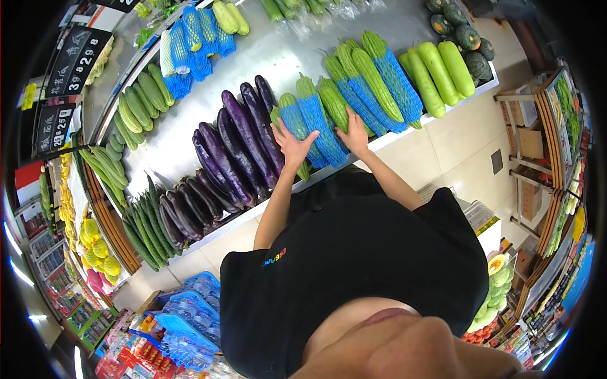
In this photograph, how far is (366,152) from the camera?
20.37 inches

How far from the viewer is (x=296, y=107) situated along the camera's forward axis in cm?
50.0

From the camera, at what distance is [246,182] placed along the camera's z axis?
0.650 metres

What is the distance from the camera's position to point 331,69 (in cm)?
52.6

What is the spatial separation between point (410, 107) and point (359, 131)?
0.591ft

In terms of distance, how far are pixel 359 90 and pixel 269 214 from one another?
44.7cm

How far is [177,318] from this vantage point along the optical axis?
4.462 feet

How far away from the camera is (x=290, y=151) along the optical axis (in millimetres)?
526

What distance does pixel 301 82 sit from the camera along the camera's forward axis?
465 millimetres

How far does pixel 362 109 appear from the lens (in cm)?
56.8

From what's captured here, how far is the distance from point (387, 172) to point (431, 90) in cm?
34.5

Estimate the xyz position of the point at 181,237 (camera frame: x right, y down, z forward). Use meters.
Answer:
(-0.462, 0.165, 0.633)

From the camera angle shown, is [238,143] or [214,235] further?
[214,235]

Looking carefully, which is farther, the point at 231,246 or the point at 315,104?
the point at 231,246

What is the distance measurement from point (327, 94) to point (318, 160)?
0.204 meters

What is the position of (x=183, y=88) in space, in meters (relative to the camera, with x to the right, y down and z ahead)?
(-0.450, -0.404, 0.560)

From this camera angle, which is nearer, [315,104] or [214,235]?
[315,104]

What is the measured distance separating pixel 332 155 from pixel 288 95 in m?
0.214

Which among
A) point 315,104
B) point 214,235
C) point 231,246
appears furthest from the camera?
point 231,246

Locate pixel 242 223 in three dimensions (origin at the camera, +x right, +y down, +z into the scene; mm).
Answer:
(-235, 112, 739)

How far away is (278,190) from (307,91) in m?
0.277

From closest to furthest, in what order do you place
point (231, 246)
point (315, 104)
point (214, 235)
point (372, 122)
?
point (315, 104) < point (372, 122) < point (214, 235) < point (231, 246)

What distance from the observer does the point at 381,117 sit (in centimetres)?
53.3
